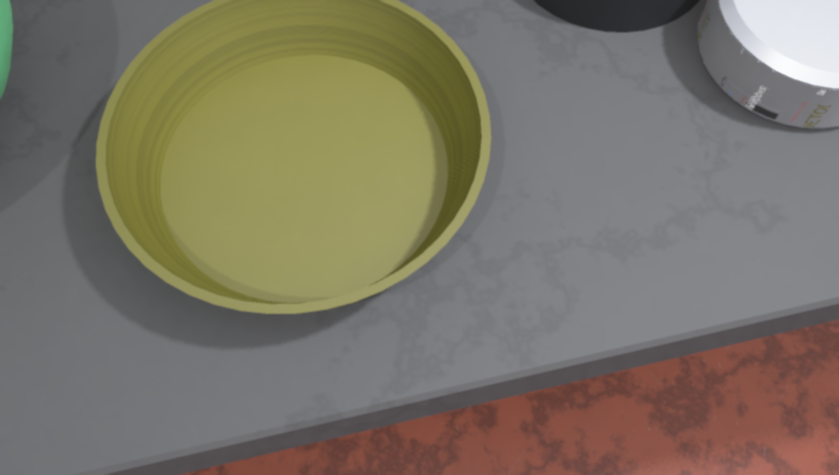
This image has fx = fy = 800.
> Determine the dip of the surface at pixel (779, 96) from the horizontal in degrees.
90°.
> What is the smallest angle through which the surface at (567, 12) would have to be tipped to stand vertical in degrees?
0°.
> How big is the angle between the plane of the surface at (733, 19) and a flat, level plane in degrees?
45°.
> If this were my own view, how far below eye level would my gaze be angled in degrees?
64°.
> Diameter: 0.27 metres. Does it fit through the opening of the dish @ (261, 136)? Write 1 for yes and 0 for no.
0
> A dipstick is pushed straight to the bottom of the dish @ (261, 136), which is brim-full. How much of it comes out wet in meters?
0.03 metres.
